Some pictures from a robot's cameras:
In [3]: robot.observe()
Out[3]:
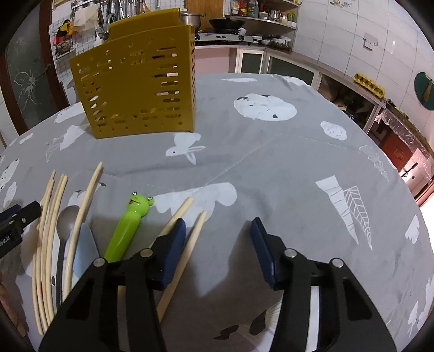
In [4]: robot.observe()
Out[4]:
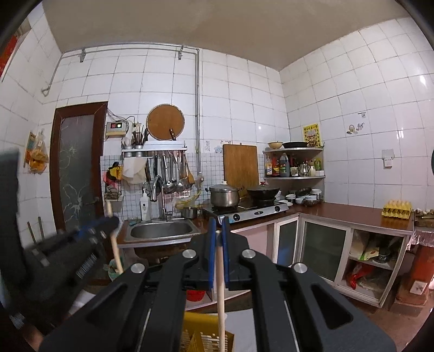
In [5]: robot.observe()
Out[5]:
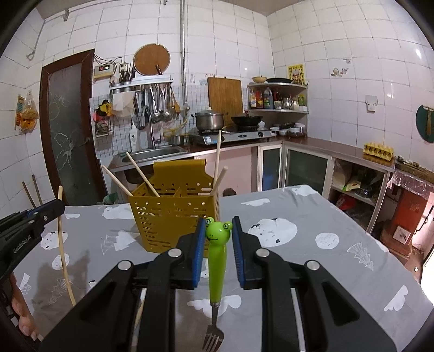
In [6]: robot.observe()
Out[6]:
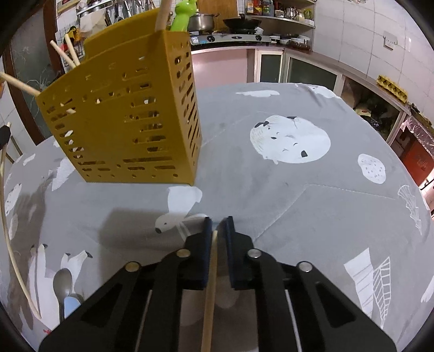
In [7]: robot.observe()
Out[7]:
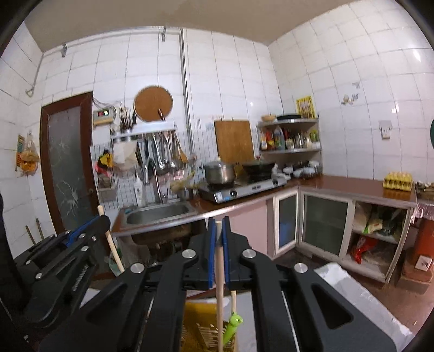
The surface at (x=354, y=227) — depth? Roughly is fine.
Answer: It's about 37 in away.
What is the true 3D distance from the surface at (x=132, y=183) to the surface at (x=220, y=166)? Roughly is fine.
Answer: It comes to 31 in.
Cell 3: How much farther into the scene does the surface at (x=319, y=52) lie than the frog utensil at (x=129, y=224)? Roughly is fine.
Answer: My estimate is 40 in.
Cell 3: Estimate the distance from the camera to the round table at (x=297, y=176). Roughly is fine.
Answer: 6 in, roughly.
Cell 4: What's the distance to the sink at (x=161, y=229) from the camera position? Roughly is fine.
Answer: The sink at (x=161, y=229) sits about 46 in away.
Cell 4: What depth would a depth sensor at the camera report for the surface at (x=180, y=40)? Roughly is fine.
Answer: About 55 in from the camera.
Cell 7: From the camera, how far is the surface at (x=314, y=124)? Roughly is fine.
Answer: Looks like 65 in.
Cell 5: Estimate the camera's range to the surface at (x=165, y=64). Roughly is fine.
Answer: About 51 in from the camera.
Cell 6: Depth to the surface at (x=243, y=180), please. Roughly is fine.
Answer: It's roughly 6 in from the lens.
